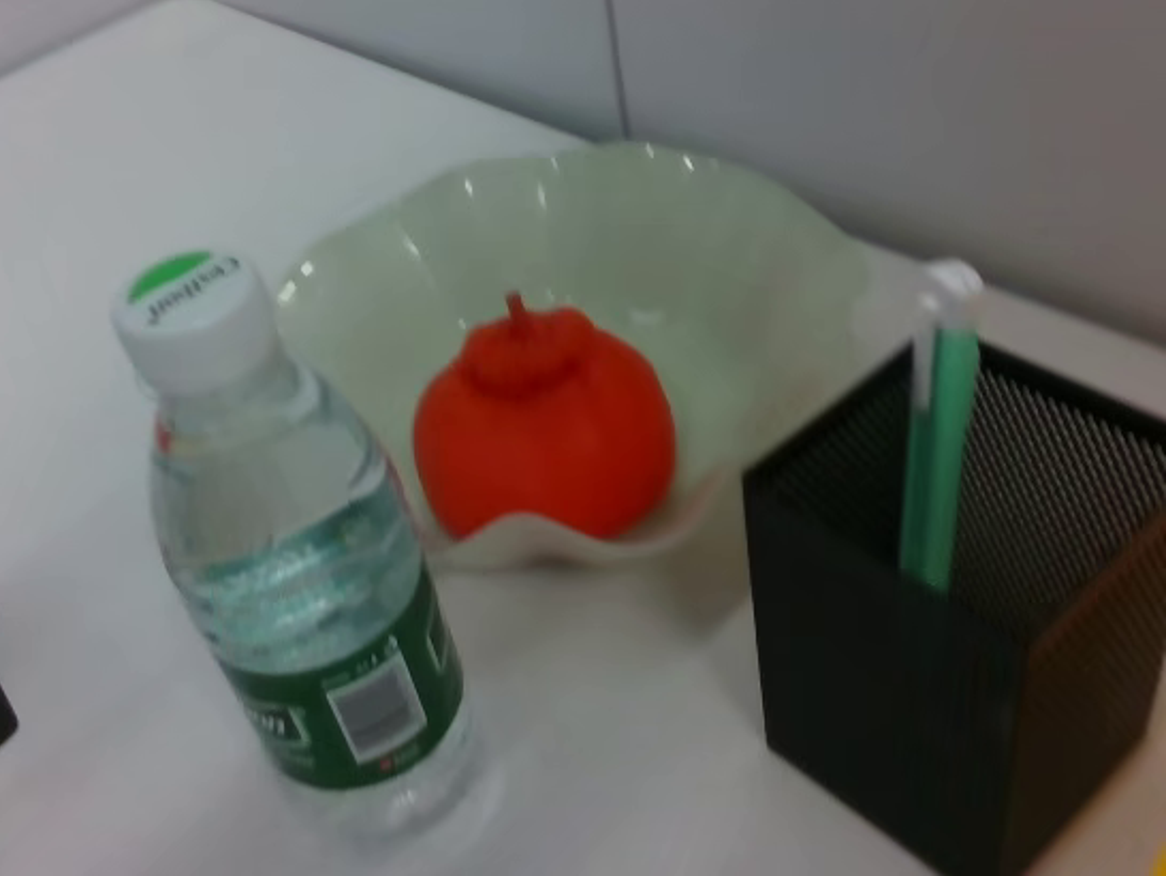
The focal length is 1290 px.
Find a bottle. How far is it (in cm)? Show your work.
Position in the image: (291, 550)
Endpoints: (182, 598), (400, 489)
Size in the image = sqrt((400 - 182)^2 + (598 - 489)^2) = 244 px
Real size: about 5.8 cm
Depth = focal length * real size / size in the image = 1290 * 5.8 / 244 = 30.7 cm
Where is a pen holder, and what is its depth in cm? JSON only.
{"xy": [964, 716], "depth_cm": 27.7}
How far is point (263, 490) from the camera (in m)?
0.29
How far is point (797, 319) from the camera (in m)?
0.44
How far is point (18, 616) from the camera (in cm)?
46.0
